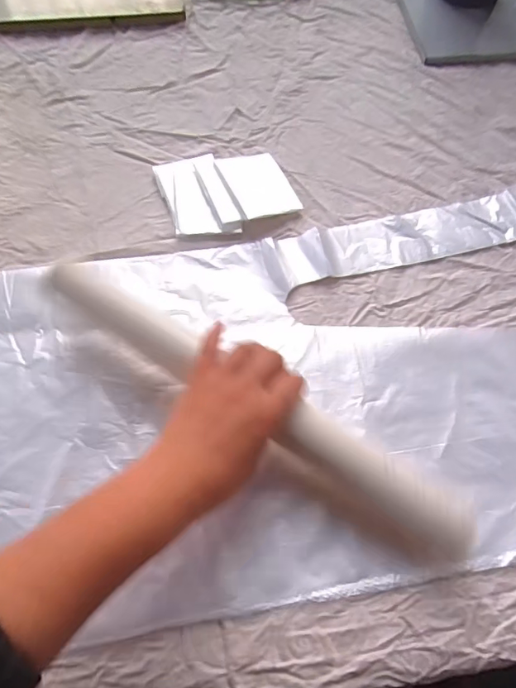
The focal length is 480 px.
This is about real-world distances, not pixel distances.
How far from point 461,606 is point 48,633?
0.268 metres

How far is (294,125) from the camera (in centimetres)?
53.4

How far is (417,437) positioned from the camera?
0.383 m

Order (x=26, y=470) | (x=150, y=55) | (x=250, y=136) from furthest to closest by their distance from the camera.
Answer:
(x=150, y=55), (x=250, y=136), (x=26, y=470)

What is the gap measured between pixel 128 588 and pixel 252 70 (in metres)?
0.555

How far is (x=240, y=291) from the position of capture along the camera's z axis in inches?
17.15

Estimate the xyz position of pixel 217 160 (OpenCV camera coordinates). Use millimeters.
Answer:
(-41, -189, 490)

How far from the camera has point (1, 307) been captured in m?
0.417

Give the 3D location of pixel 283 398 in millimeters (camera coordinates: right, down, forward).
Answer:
(17, 37, 326)

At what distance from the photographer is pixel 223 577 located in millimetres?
337

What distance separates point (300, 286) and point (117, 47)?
15.80 inches

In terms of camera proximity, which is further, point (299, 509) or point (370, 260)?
point (370, 260)

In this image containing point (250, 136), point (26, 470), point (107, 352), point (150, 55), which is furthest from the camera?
point (150, 55)

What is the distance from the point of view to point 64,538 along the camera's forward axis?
9.80 inches

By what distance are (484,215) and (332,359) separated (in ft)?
0.760

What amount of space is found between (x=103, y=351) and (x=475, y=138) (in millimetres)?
464

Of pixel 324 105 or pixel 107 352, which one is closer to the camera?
pixel 107 352

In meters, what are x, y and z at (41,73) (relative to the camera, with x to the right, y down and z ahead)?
(-0.252, -0.315, 0.554)

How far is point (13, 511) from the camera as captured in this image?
346 millimetres

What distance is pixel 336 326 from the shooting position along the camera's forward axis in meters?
0.425

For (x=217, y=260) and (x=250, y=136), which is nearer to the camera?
(x=217, y=260)

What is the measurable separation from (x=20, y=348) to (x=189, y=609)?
0.812 feet

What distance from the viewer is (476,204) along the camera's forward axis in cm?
49.0
